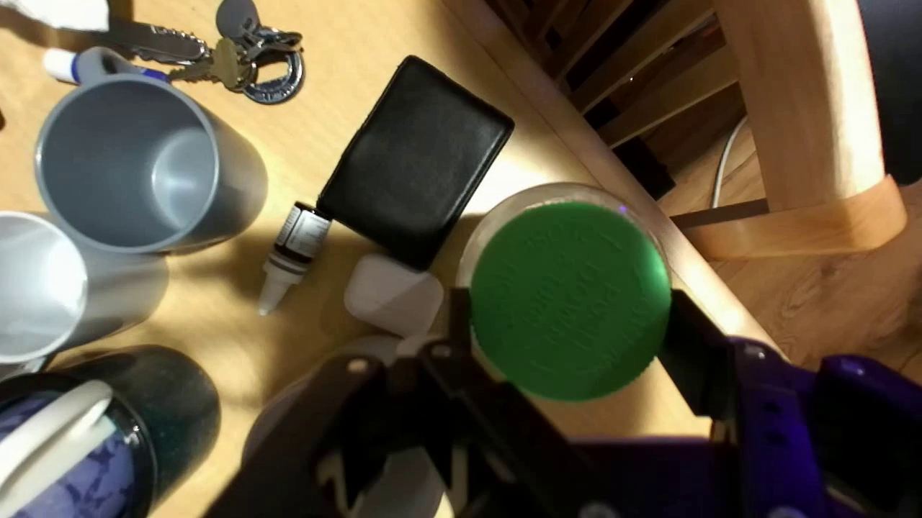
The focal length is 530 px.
Q1. Which side of the black wallet, right or left from the camera's view, can a gripper come in from sideways with no risk of bumping the round green lid? Return JSON.
A1. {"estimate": "left"}

Q2. Shifting my gaze from the round green lid to the black wallet in this shot, do my eyes move left or right? Return JSON.
A2. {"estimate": "left"}

Q3. Suppose a depth-based mist overlay is applied to the picture. Which of the round green lid or the black wallet would be hidden more by the mist? Return JSON.
A3. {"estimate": "the black wallet"}

Q4. If the picture were flipped upside down, would the round green lid be above the black wallet? Return JSON.
A4. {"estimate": "yes"}

Q5. If you swept your eyes down from the top edge of the picture, which of the black wallet or the round green lid would you come to first? Return JSON.
A5. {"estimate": "the black wallet"}

Q6. To touch the round green lid, would the camera have to travel farther than the black wallet is from it? Return JSON.
A6. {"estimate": "no"}

